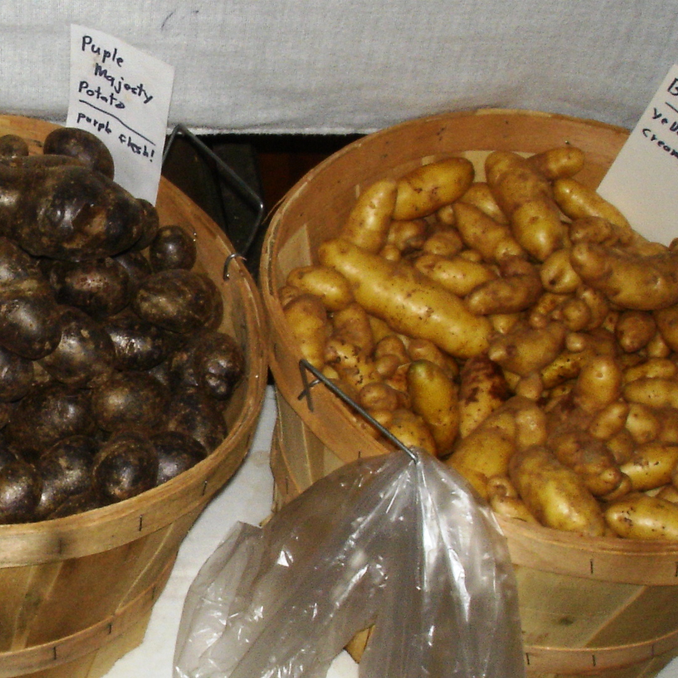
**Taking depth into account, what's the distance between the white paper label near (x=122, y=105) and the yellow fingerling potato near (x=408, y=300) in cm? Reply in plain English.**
approx 24.5 cm

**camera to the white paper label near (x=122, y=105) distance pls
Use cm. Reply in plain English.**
92.8 cm, roughly.

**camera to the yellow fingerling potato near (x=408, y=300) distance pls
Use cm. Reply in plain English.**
Estimated at 99.1 cm.

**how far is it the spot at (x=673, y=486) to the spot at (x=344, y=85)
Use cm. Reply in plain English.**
My estimate is 35.2 cm.

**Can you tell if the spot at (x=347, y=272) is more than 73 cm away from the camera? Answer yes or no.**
Yes.

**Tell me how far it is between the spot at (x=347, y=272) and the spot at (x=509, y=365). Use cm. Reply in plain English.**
My estimate is 13.2 cm.

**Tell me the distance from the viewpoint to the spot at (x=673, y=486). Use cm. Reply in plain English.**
The depth is 92.2 cm.

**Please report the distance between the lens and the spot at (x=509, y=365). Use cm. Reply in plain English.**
It's roughly 98.0 cm from the lens.

